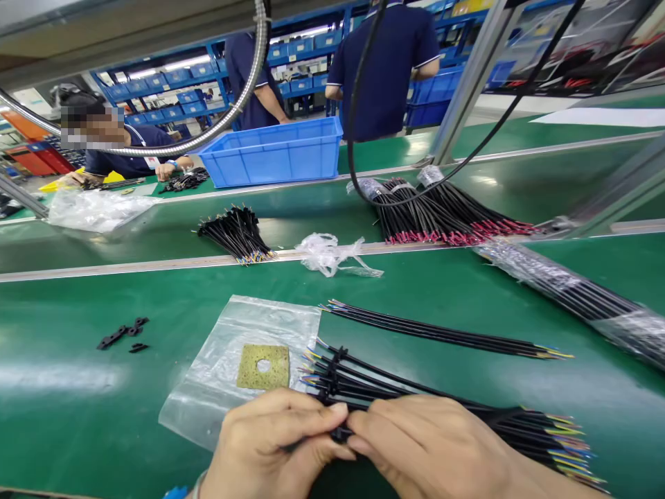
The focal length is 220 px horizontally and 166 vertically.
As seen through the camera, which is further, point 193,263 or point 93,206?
point 93,206

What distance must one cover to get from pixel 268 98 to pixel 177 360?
1829 millimetres

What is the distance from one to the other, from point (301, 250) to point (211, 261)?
207 mm

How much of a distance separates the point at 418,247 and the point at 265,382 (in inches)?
16.48

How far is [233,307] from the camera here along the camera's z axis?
355mm

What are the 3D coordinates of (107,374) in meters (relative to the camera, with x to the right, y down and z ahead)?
(-0.333, 0.259, 0.241)

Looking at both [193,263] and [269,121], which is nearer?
[193,263]

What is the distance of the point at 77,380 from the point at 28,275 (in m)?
0.489

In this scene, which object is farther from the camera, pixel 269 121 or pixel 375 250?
pixel 269 121

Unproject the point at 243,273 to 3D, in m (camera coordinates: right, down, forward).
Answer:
(-0.184, 0.069, 0.426)

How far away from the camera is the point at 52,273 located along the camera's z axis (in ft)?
1.219

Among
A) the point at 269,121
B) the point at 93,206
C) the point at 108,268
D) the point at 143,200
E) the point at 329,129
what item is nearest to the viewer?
the point at 108,268

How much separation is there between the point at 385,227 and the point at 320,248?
0.174 metres

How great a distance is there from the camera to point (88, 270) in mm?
389

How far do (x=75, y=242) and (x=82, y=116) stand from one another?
726 mm

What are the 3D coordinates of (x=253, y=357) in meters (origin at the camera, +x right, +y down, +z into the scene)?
(-0.110, 0.206, 0.291)

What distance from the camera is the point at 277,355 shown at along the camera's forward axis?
0.980 feet

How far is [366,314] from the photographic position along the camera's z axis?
0.369 meters

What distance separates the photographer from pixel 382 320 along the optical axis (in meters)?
0.364

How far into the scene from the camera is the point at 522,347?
1.176 feet

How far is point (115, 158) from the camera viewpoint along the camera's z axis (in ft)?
2.813

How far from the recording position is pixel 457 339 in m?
0.355

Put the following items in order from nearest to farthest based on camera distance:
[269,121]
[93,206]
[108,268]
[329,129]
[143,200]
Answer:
[108,268] → [93,206] → [143,200] → [329,129] → [269,121]
